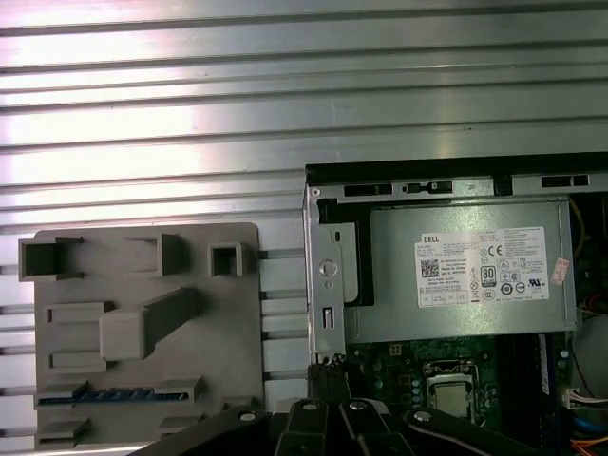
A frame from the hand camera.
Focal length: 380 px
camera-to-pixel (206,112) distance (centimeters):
37.8
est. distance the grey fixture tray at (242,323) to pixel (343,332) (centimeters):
18.6
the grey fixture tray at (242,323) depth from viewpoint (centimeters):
36.7
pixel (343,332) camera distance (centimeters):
20.3
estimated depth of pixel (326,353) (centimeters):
20.2
